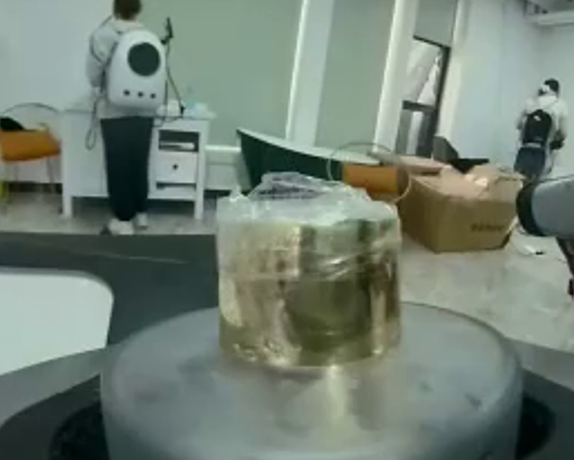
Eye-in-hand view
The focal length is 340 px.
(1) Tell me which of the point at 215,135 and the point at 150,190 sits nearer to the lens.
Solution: the point at 150,190
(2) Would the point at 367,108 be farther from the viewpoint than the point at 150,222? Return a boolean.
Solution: true
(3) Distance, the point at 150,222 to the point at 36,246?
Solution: ~2.02 m
